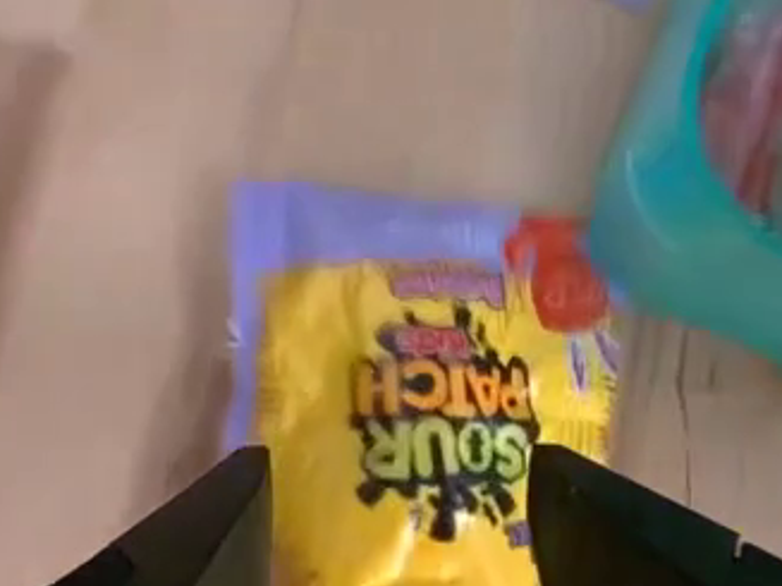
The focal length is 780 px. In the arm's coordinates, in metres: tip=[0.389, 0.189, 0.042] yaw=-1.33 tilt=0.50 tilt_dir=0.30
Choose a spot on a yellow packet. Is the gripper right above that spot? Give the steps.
Yellow packet: pixel (431, 469)
Going straight down, the gripper lands at: (402, 472)
Error right in the image: about 0.005 m
Error up in the image: about 0.001 m
Image right, in the arm's axes = (cos(yaw), sin(yaw)) = (cos(-1.33), sin(-1.33)) = (0.238, -0.971)
Image up, in the arm's axes = (-sin(yaw), cos(yaw)) = (0.971, 0.238)
Move = error right * image right + error up * image up = 0.005 * (0.238, -0.971) + 0.001 * (0.971, 0.238) = (0.002, -0.005) m
Goal = tip + move = (0.389, 0.189) + (0.002, -0.005) = (0.391, 0.184) m
Distance to move = sqrt(0.002^2 + (-0.005)^2) = 0.005 m
Lined up (within 0.02 m)? 0.005 < 0.02, so yes
